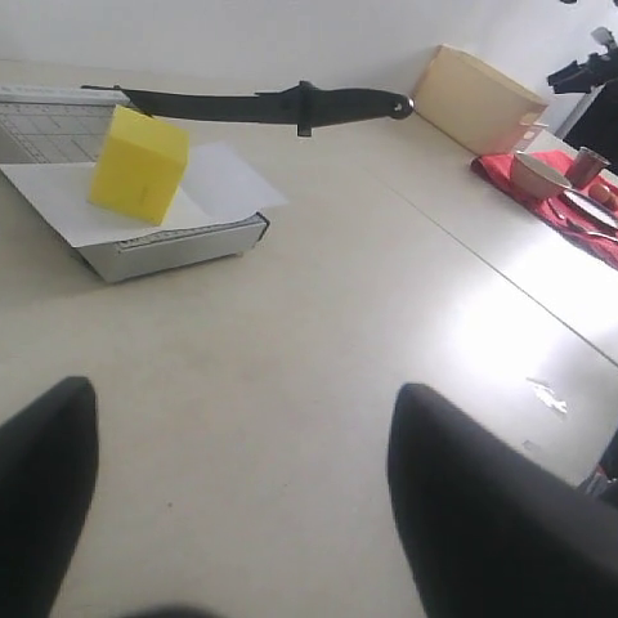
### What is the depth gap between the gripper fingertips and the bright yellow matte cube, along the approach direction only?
14.2 in

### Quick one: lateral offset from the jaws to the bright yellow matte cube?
2.8 in left

